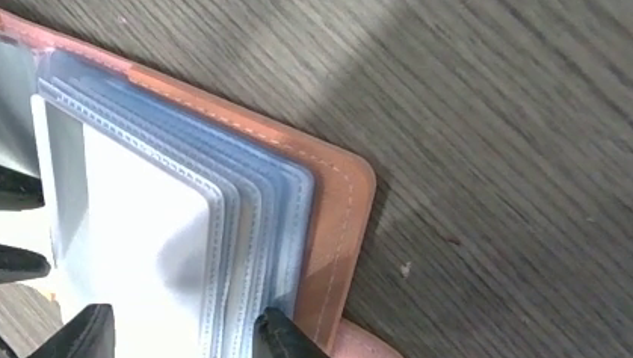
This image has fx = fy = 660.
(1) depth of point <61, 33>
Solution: 0.145 m
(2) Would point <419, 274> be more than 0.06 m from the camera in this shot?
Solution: yep
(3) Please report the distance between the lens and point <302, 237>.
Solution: 0.131 m
